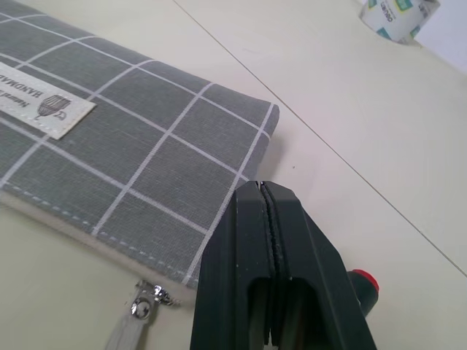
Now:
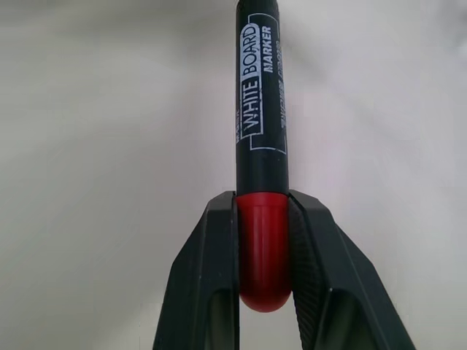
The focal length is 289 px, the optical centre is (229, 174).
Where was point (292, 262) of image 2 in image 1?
on the gripper
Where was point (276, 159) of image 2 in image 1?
moved
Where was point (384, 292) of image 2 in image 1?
on the gripper
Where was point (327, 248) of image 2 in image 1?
on the gripper
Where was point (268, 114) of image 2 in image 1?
moved
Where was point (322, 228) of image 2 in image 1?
on the gripper
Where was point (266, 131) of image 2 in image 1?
moved
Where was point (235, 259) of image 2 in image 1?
on the gripper
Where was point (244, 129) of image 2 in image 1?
moved
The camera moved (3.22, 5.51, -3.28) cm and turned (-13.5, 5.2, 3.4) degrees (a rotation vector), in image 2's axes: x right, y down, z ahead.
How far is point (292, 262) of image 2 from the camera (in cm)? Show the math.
Match in image 1: it moves with the camera, so can't triangulate
Depth ≈ 7.8 cm
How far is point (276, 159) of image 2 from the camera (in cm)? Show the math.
Match in image 1: it moved, so can't triangulate
Depth ≈ 8.8 cm
